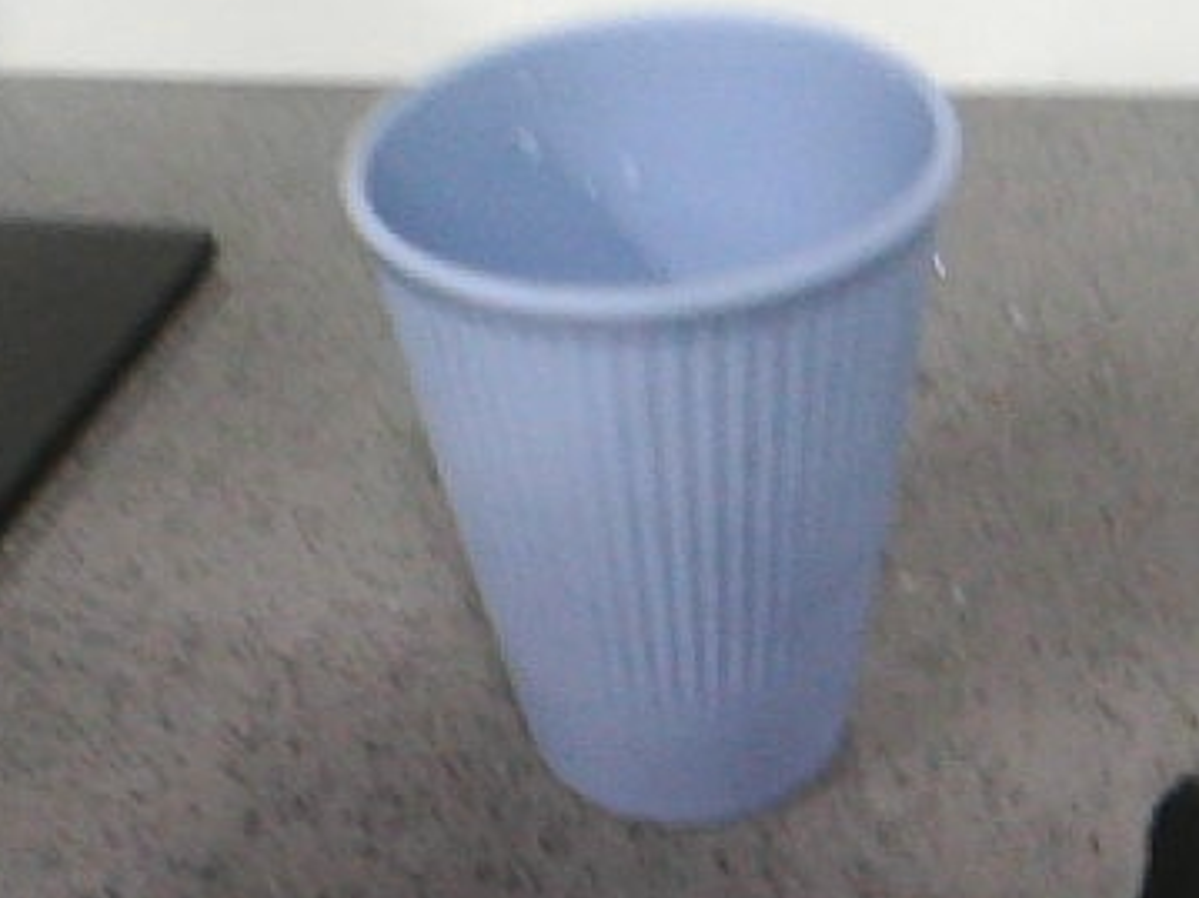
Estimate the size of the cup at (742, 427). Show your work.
Physical span ≈ 11.4 cm
Edges: (602, 22), (844, 722)
Span in the image = √((844 − 602)² + (722 − 22)²) = 741 px
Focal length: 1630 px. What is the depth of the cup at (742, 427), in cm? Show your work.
Depth = focal length × physical span / span in the image = 1630 × 11.4 / 741 = 25.1 cm
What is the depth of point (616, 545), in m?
0.21
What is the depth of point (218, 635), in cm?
31.0
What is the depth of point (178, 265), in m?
0.41
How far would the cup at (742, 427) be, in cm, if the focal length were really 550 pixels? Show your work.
Depth = focal length × physical span / span in the image = 550 × 11.4 / 741 = 8.5 cm
